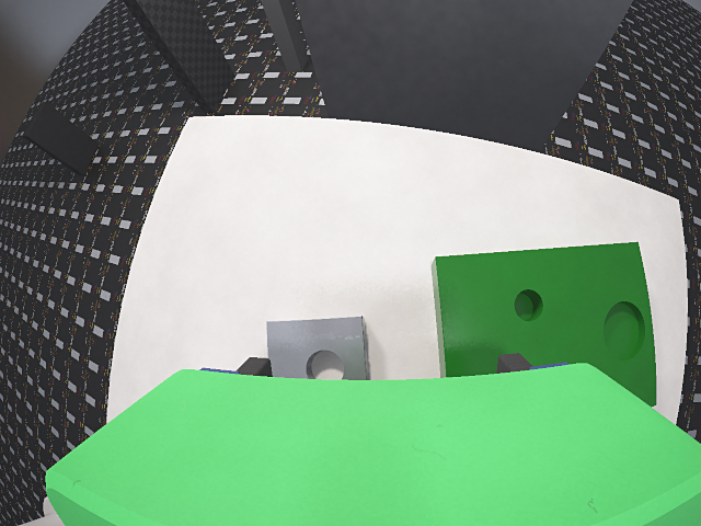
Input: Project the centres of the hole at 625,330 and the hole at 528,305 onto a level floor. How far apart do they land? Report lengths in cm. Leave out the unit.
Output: 9
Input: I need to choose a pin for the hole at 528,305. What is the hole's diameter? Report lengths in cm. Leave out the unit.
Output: 2
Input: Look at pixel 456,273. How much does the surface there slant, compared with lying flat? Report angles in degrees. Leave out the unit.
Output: 0
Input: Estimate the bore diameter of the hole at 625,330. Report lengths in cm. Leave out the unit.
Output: 4
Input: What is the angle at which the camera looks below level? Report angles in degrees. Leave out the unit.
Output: 74
